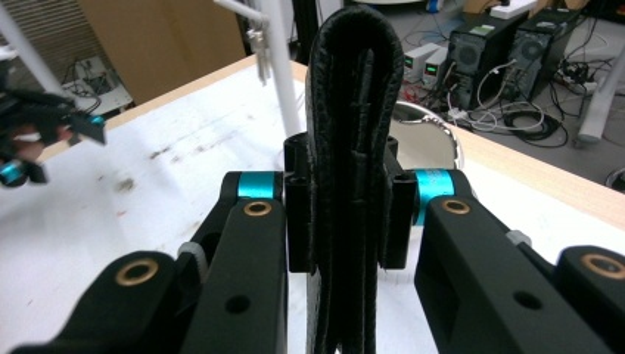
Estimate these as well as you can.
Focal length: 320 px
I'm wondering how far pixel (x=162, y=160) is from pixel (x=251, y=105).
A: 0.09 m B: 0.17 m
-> B
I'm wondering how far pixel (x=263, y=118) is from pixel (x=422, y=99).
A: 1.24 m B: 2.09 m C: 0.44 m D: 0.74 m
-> A
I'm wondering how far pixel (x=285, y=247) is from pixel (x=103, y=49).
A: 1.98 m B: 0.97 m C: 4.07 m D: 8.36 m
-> A
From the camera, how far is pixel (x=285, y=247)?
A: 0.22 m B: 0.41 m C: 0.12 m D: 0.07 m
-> D
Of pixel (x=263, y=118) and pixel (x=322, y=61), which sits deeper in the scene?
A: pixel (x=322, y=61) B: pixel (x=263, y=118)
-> B
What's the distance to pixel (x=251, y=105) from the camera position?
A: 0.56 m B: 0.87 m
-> A
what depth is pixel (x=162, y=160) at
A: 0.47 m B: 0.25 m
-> A
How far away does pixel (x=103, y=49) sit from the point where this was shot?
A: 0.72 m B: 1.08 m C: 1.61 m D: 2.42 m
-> C
